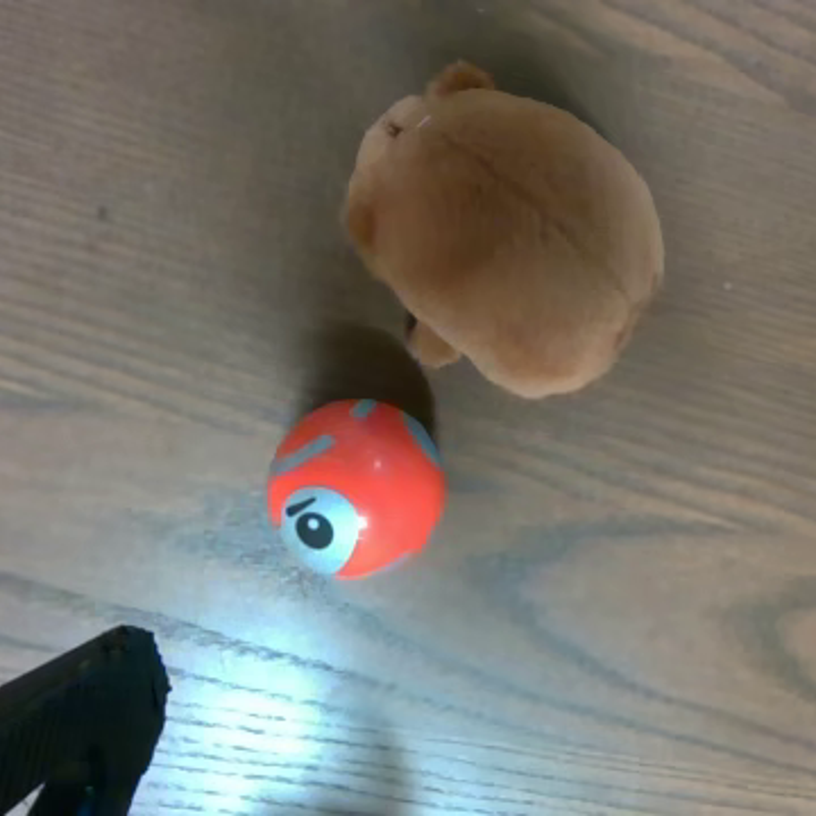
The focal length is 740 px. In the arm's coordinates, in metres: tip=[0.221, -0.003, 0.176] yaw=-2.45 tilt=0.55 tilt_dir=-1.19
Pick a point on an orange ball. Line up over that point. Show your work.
Orange ball: pixel (359, 490)
Going straight down, the gripper lands at: (412, 542)
Gap right in the image ≈ -0.017 m
Gap up in the image ≈ 0.017 m
Image right, in the arm's axes = (cos(yaw), sin(yaw)) = (cos(-2.45), sin(-2.45)) = (-0.770, -0.638)
Image up, in the arm's axes = (-sin(yaw), cos(yaw)) = (0.638, -0.770)
Move = gap right × image right + gap up × image up = -0.017 × (-0.770, -0.638) + 0.017 × (0.638, -0.770) = (0.024, -0.002) m
New position = tip + move = (0.221, -0.003) + (0.024, -0.002) = (0.245, -0.005) m
Distance to move = √(0.024² + (-0.002)²) = 0.024 m
Lined up before the move (within 0.02 m)? 0.024 ≥ 0.02, so no
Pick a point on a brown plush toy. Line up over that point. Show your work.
Brown plush toy: pixel (508, 239)
Going straight down, the gripper lands at: (412, 542)
Gap right in the image ≈ 0.024 m
Gap up in the image ≈ 0.090 m
Image right, in the arm's axes = (cos(yaw), sin(yaw)) = (cos(-2.45), sin(-2.45)) = (-0.770, -0.638)
Image up, in the arm's axes = (-sin(yaw), cos(yaw)) = (0.638, -0.770)
Move = gap right × image right + gap up × image up = 0.024 × (-0.770, -0.638) + 0.090 × (0.638, -0.770) = (0.039, -0.085) m
New position = tip + move = (0.221, -0.003) + (0.039, -0.085) = (0.260, -0.088) m
Distance to move = √(0.039² + (-0.085)²) = 0.094 m
Lined up before the move (within 0.02 m)? 0.094 ≥ 0.02, so no
